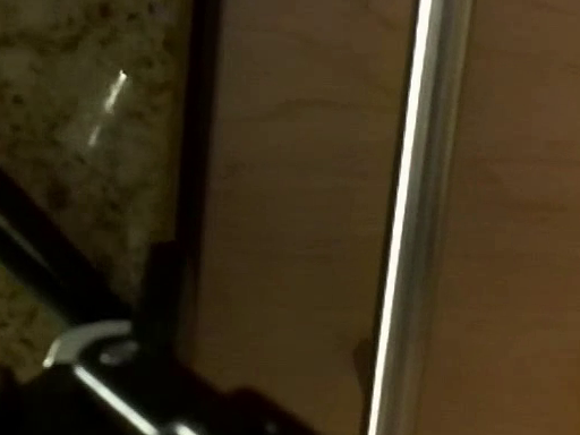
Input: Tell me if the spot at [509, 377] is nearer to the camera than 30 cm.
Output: Yes
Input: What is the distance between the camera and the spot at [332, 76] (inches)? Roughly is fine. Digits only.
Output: 7
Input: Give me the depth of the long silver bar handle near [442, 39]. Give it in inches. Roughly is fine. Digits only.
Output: 6
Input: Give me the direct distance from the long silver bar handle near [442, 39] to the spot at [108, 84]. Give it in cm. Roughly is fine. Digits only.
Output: 6
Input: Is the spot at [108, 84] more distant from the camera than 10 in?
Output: No
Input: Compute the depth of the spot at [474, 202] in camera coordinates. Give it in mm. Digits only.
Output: 192
